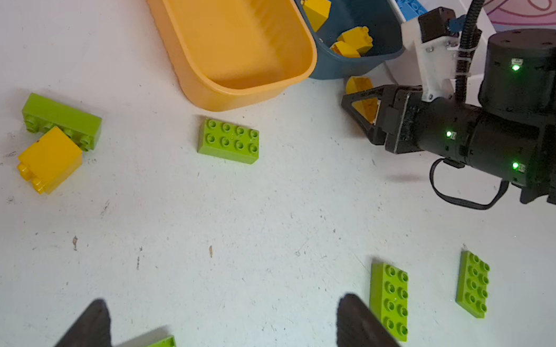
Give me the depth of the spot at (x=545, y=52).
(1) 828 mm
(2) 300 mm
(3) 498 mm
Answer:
2
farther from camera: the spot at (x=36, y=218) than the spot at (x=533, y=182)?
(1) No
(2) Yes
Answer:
1
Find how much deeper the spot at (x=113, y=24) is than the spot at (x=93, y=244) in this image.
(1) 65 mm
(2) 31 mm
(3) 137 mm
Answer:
1
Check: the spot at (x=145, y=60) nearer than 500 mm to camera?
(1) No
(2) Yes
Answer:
2
